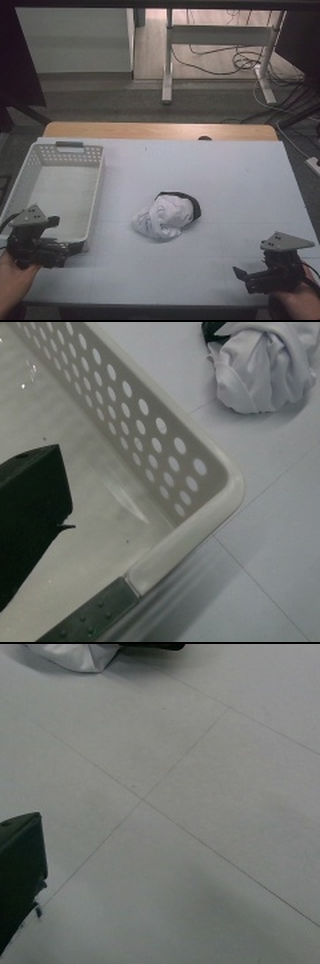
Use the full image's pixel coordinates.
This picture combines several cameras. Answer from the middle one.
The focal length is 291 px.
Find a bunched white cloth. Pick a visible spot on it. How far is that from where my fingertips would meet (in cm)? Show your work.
Where the fingertips would meet: at (202, 469), depth ≈ 10.8 cm
Bunched white cloth: at (267, 362), depth ≈ 23.2 cm
Ahead = object depth − fingertip depth = 23.2 − 10.8 = 12.4 cm
Right of the fingertips ≈ 5.8 cm
Down from the fingertips ≈ -9.2 cm
Distance = √(ahead² + right² + down²) = √(12.4² + 5.8² + (-9.2)²) = 16.5 cm
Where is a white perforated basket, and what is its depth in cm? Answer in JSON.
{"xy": [200, 478], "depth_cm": 14.4}
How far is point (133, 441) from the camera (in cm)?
18.1
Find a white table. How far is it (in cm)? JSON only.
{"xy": [312, 542], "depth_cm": 21.1}
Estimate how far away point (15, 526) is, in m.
0.067
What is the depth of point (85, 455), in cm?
21.0
